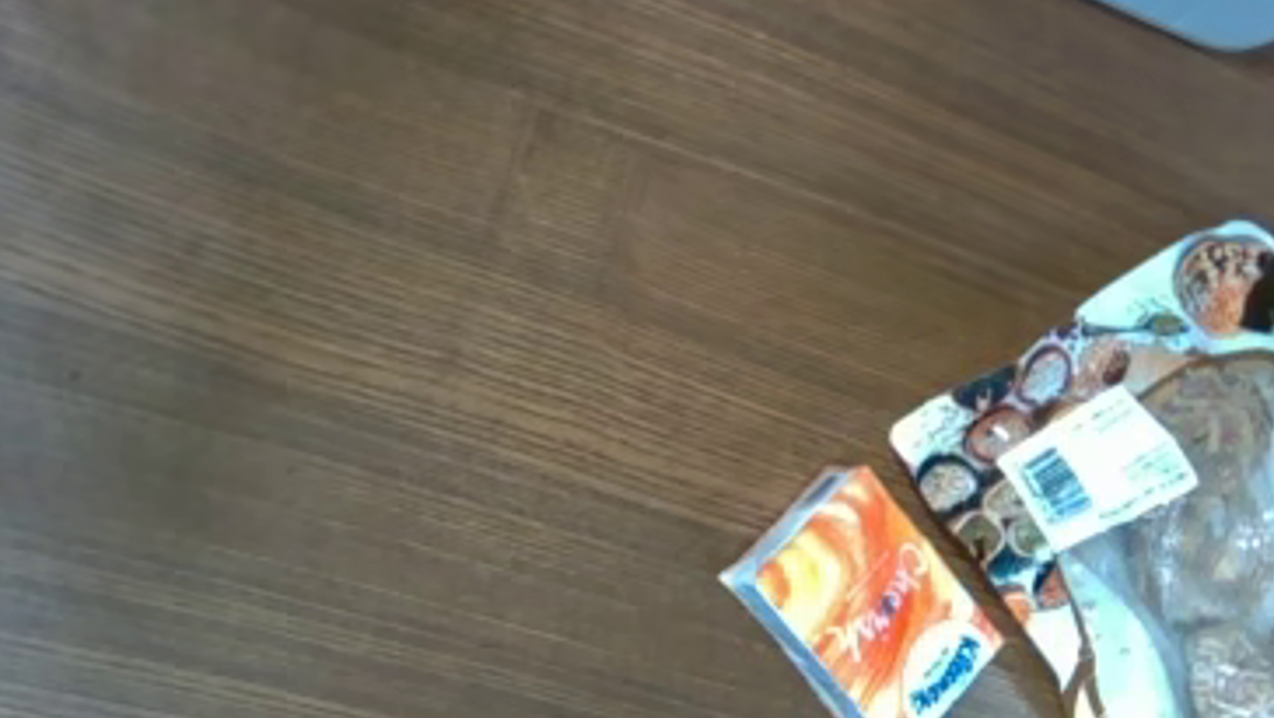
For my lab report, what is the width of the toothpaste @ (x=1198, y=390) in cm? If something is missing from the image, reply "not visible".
not visible
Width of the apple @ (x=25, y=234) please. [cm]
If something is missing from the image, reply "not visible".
not visible
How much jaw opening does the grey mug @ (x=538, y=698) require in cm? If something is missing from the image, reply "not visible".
not visible
